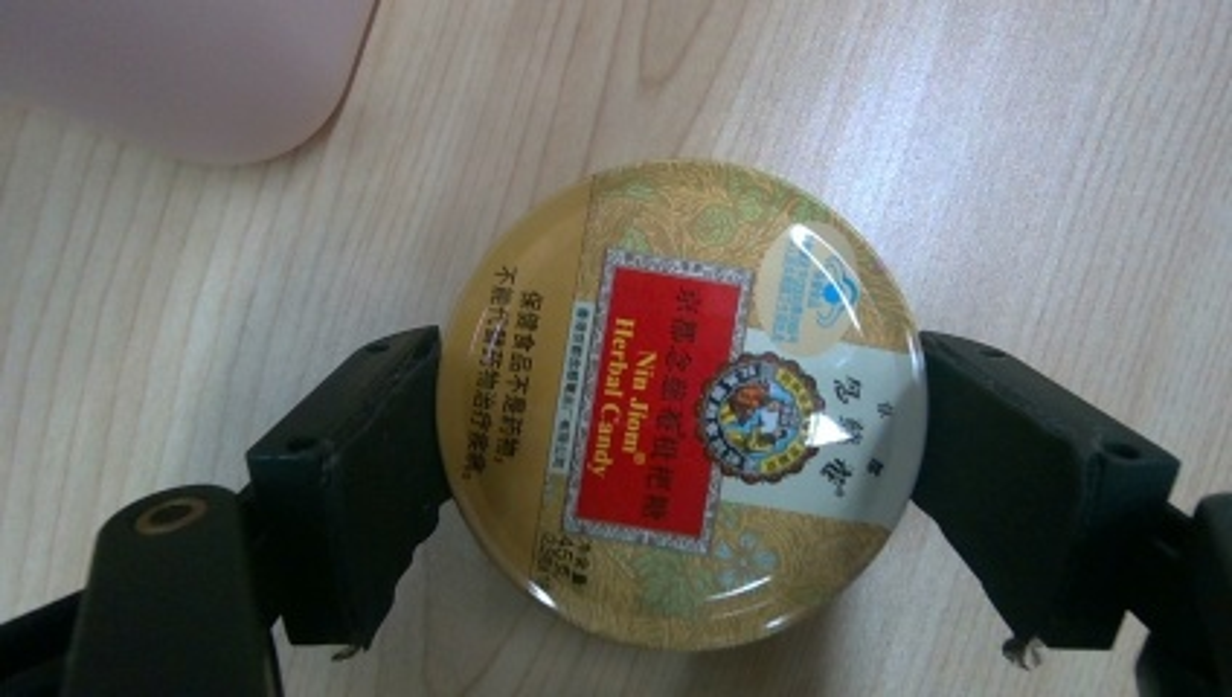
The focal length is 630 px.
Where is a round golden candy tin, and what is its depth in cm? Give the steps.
Pixel: (681, 390)
Edge pixels: (440, 406), (925, 406)
Span in the image = 925 - 440 = 485 px
Physical span ≈ 6.4 cm
Depth = focal length * physical span / span in the image = 630 * 6.4 / 485 = 8.3 cm
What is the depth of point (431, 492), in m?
0.087
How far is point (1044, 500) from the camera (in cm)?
6.8
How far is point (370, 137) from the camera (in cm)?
11.4
